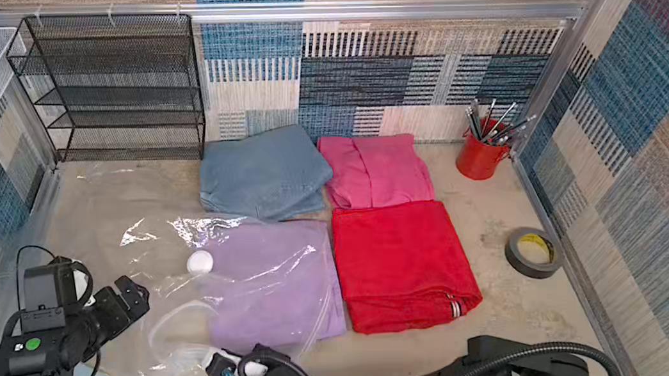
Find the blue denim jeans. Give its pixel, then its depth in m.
(278, 174), 1.116 m
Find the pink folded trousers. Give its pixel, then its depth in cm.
(365, 172), 109.7 cm
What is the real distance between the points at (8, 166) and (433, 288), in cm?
93.7
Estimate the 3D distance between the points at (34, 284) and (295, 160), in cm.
66.4
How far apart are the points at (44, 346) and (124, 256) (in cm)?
44.0
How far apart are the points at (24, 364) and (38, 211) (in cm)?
73.7
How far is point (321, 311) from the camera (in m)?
0.858
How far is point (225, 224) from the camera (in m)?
0.969
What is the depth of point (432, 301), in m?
0.913
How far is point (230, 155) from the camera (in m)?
1.148
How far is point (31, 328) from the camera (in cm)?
58.4
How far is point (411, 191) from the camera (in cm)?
106.6
